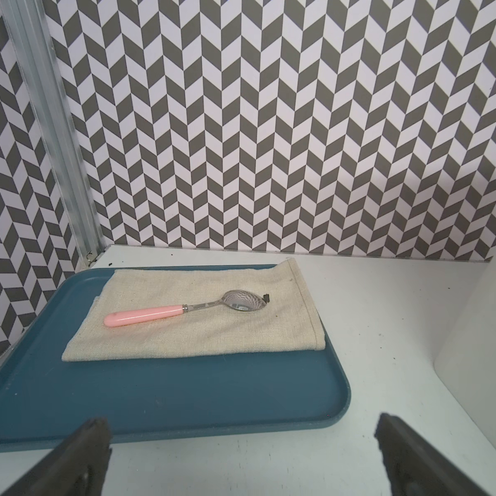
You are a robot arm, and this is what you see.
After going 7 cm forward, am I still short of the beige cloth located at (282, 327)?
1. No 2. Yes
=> 2.
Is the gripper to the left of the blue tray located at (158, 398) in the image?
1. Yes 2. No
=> 2.
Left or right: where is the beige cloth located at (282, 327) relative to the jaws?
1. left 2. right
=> 2.
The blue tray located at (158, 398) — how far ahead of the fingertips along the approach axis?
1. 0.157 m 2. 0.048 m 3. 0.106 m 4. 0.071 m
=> 3.
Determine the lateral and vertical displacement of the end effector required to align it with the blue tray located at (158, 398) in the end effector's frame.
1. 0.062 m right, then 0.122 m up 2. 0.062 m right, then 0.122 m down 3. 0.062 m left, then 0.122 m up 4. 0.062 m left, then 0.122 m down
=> 4.
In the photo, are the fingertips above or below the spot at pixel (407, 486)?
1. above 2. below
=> 1.
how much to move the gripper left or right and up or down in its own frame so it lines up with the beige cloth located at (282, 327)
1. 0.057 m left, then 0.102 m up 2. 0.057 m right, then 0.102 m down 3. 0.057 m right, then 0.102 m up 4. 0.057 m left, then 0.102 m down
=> 2.
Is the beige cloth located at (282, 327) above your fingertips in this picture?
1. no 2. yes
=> 2.
